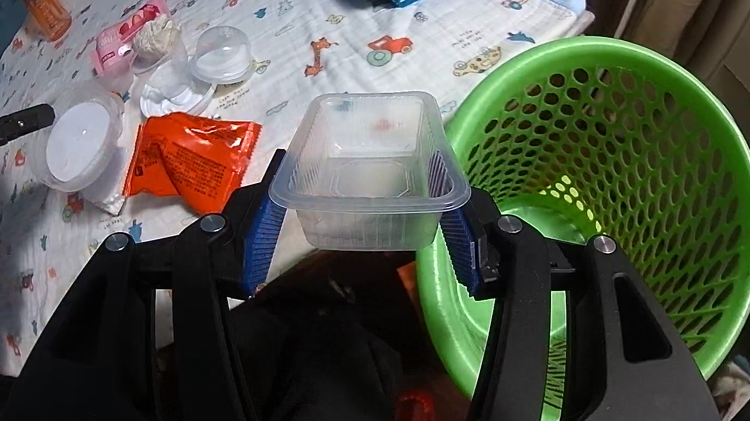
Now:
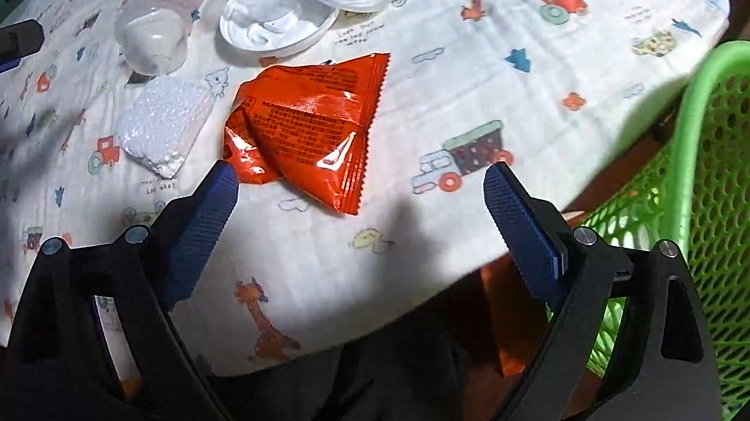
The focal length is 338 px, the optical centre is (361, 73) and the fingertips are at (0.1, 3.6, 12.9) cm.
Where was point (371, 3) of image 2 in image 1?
[239, 74]
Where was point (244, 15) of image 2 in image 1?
[157, 94]
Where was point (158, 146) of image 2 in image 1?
[107, 193]
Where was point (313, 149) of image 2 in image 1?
[205, 183]
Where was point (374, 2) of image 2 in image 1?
[241, 73]
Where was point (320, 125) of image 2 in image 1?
[209, 167]
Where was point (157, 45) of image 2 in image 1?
[99, 124]
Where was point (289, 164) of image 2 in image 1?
[190, 192]
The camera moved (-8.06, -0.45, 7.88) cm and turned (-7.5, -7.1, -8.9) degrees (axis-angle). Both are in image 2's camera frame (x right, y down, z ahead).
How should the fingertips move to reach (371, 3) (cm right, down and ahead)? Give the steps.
In image 1: (239, 74)
Lens distortion: too large to triangulate
Depth ≈ 23.2 cm
Right of the camera = (x - centre x) * depth / focal length = (371 - 361) * 23.2 / 338 = 0.7 cm
Down from the camera = (y - centre y) * depth / focal length = (3 - 73) * 23.2 / 338 = -4.8 cm
Offset = (right, down, depth) - fingertips = (0.7, -4.8, 23.2) - (0.1, 3.6, 12.9) = (0.6, -8.4, 10.3) cm
Between the fingers? no
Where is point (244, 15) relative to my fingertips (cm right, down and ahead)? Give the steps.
In image 1: (157, 94)
Lens distortion: too large to triangulate
Depth ≈ 25.7 cm
Right of the camera ≈ -9.3 cm
Down from the camera ≈ -4.7 cm
Offset = (right, down, depth) - fingertips = (-9.3, -4.7, 25.7) - (0.1, 3.6, 12.9) = (-9.4, -8.3, 12.8) cm
Between the fingers? no
